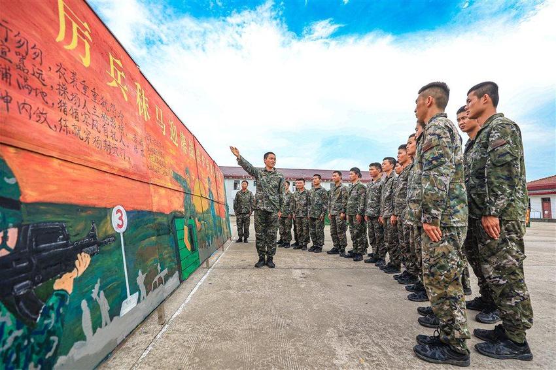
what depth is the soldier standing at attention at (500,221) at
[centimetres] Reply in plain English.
The camera is separated from the soldier standing at attention at (500,221) by 205.4 centimetres.
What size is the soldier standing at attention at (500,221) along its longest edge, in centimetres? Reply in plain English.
The estimated length of the soldier standing at attention at (500,221) is 196.7 centimetres.
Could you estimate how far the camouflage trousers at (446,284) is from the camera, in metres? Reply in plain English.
The distance from the camera to the camouflage trousers at (446,284) is 1.839 metres.
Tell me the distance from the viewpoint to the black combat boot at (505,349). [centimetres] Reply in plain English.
The distance from the camera to the black combat boot at (505,349) is 187.6 centimetres.
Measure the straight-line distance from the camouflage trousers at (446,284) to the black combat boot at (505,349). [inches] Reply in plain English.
The vector from the camouflage trousers at (446,284) to the black combat boot at (505,349) has a length of 23.5 inches.
